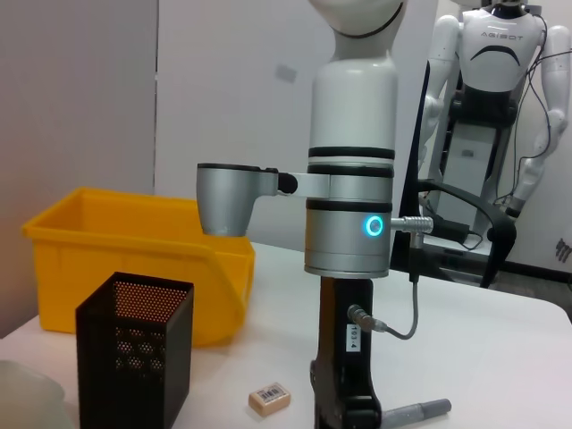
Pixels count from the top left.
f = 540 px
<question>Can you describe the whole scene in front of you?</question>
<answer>A white and silver robot arm with a glowing blue ring reaches down over a white table. On the table are a yellow bin, a black mesh holder, a small tan block with a printed label and a grey marker-like object. In the background, a white humanoid robot stands near pale walls or panels.</answer>
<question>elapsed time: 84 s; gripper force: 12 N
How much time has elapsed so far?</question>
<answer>84 seconds</answer>
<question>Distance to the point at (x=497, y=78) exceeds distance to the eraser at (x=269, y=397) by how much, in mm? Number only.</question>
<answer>1664</answer>
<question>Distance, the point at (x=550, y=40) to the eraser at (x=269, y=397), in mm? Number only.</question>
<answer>2033</answer>
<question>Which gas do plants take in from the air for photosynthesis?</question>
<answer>Carbon dioxide</answer>
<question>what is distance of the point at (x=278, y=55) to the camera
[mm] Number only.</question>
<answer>799</answer>
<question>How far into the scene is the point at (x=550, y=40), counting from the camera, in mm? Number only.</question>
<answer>2042</answer>
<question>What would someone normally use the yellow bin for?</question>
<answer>Storing or carrying items.</answer>
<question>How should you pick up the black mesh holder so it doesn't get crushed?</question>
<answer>Grip its sides gently, keeping it upright.</answer>
